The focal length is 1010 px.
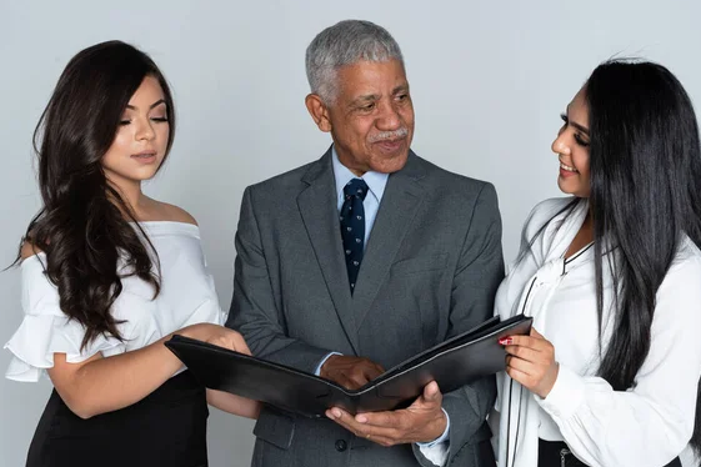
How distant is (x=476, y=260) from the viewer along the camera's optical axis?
10.0 feet

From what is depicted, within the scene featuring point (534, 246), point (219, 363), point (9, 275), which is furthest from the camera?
point (9, 275)

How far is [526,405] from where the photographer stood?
2842 mm

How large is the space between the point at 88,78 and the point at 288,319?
936 millimetres

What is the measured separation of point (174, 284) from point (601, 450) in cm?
131

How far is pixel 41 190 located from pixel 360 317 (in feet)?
3.31

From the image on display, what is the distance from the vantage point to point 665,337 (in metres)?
2.59

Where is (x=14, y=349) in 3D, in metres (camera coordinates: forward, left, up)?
(2.74, 0.91, -0.31)

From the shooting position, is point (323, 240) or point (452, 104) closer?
point (323, 240)

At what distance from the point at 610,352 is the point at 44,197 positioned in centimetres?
165

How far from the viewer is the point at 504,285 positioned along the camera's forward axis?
3023 millimetres

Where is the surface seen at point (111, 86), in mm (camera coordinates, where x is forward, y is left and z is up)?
(2890, 682, 420)

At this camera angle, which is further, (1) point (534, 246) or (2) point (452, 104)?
(2) point (452, 104)

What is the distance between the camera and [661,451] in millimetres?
2616

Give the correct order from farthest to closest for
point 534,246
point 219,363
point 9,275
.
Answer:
point 9,275 → point 534,246 → point 219,363

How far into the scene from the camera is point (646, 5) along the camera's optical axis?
4.78m

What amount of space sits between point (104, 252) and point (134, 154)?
316 mm

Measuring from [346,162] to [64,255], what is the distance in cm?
96

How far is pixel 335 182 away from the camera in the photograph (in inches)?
128

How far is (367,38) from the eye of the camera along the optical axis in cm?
314

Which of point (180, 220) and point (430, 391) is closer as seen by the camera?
point (430, 391)

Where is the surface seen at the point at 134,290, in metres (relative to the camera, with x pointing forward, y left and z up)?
(2.89, 0.62, -0.16)

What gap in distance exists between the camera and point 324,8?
5.05 m
